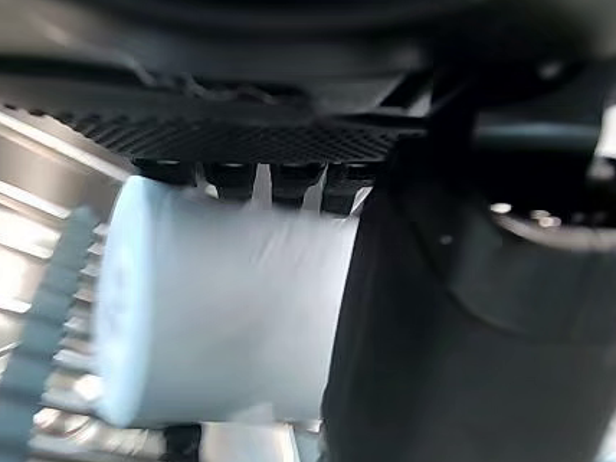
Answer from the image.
Input: how much deeper in the frame is the spot at pixel (112,291) than the cup @ (220,315)
Use centimetres.
Output: 2.2 centimeters
Input: Distance of the spot at pixel (144,420) from camera < 20 centimeters?
A. Yes
B. No
Output: A. Yes
Input: Less than 10 centimeters from the camera: is that where the spot at pixel (192,153) is?
A. Yes
B. No
Output: A. Yes
Input: Estimate the depth separation of the spot at pixel (292,317) relative to the spot at pixel (356,105).
A. 5.0 centimeters
B. 10.6 centimeters
C. 22.5 centimeters
D. 2.4 centimeters
Output: A. 5.0 centimeters
